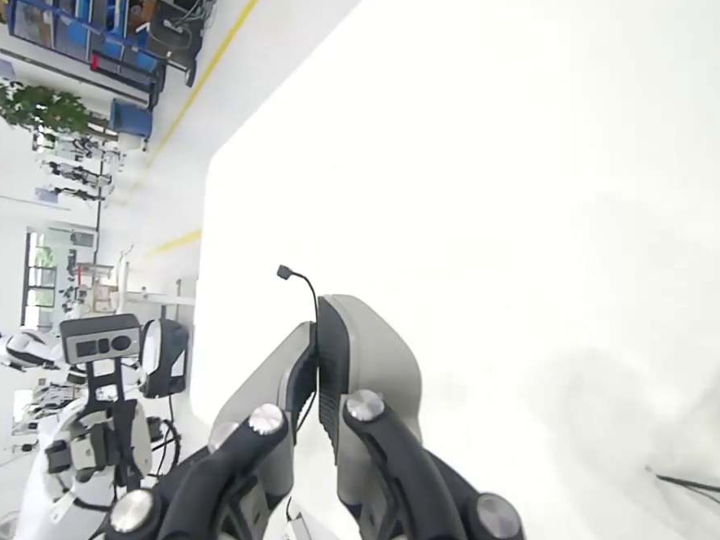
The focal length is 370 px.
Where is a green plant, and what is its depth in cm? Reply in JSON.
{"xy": [24, 105], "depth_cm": 424.0}
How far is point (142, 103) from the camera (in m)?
4.494
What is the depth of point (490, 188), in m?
0.261
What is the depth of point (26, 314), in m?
5.126
